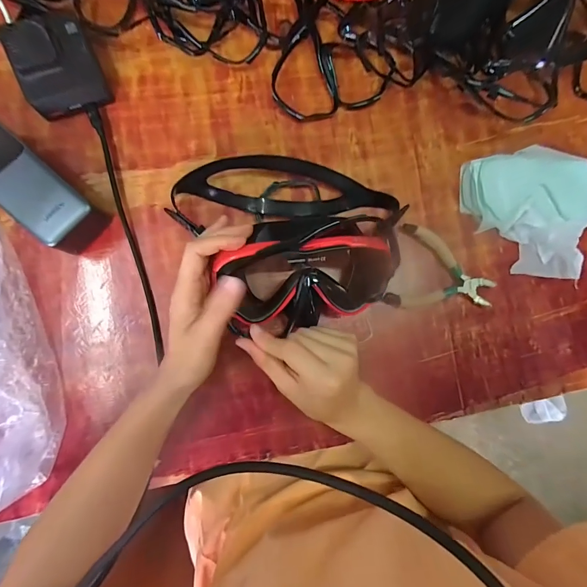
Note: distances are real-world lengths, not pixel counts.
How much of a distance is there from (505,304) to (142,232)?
41.5cm

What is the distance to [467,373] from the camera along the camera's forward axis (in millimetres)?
395

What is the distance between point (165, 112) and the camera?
0.37 metres

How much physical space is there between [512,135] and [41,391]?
1.925 ft

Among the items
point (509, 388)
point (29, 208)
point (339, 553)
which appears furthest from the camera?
point (509, 388)

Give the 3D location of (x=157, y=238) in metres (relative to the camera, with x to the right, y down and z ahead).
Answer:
(-0.141, -0.056, 0.354)

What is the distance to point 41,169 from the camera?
30.3 cm

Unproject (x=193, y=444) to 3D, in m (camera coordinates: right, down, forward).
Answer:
(-0.103, 0.155, 0.352)

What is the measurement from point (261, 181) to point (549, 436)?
4.440 ft

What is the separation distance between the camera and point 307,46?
1.275 ft

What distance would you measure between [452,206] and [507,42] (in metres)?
0.21

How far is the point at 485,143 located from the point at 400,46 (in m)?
0.15

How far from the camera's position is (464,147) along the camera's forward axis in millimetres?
406

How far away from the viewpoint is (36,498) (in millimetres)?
329

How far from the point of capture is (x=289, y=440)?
0.36 metres

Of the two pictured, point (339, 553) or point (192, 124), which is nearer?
point (339, 553)

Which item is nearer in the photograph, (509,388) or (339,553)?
(339,553)

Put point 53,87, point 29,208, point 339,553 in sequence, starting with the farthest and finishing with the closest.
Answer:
point 53,87 → point 29,208 → point 339,553

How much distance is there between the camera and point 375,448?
1.096 feet

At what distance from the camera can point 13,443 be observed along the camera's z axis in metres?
0.29

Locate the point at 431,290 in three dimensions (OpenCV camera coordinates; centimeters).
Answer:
(15.6, -0.3, 38.8)

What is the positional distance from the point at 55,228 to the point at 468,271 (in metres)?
0.43

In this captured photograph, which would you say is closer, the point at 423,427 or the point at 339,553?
the point at 339,553
